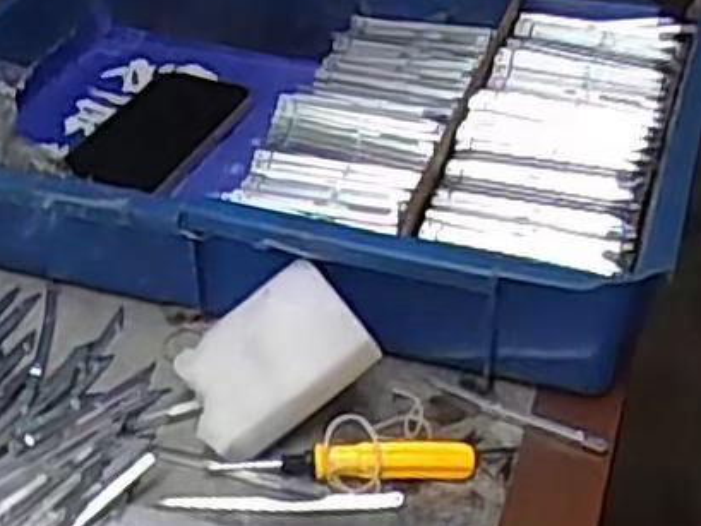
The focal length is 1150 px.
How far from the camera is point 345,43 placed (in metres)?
0.705

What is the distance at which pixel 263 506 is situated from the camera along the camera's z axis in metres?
0.486

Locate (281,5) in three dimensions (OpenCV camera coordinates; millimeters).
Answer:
(-44, -164, 736)

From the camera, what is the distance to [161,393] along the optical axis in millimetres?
536

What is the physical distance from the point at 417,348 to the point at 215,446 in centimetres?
10.8

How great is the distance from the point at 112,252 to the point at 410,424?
0.173 m

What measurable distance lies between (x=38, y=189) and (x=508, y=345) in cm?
23.5

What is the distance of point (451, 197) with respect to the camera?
1.802 ft

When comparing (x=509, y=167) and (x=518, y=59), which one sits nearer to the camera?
(x=509, y=167)

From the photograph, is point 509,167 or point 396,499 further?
point 509,167

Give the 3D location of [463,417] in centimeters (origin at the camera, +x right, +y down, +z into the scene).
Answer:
(5.1, 7.1, 52.8)

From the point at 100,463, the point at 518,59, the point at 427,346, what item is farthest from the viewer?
the point at 518,59

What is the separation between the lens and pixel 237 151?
0.690 meters

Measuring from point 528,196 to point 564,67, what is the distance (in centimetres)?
10.6

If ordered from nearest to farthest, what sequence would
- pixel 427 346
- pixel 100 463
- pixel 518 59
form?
pixel 100 463, pixel 427 346, pixel 518 59

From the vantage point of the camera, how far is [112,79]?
0.766 meters

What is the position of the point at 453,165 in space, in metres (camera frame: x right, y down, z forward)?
(0.050, -0.048, 0.573)

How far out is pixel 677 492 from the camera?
4.215 feet

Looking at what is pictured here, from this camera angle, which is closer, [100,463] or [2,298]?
[100,463]

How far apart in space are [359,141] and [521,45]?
0.111m

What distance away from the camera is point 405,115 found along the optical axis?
627mm

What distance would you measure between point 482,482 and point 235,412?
11.1cm

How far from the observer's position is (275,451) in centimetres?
49.7
